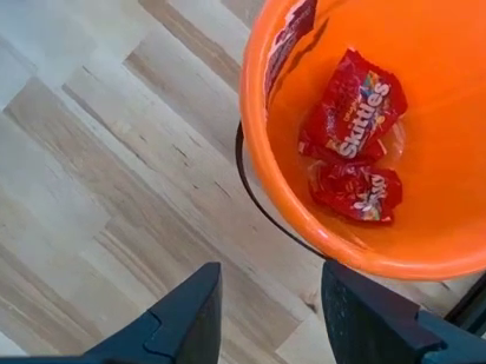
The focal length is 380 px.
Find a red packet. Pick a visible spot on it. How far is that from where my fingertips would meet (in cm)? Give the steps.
Where the fingertips would meet: pixel (278, 276), depth ≈ 10.9 cm
Red packet: pixel (360, 107), depth ≈ 27.7 cm
Ahead = object depth − fingertip depth = 27.7 − 10.9 = 16.8 cm
Right of the fingertips ≈ 7.6 cm
Down from the fingertips ≈ -9.4 cm
Distance = √(ahead² + right² + down²) = √(16.8² + 7.6² + (-9.4)²) = 20.7 cm
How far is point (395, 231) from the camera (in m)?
0.23
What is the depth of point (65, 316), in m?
0.30
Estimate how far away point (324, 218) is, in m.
0.25
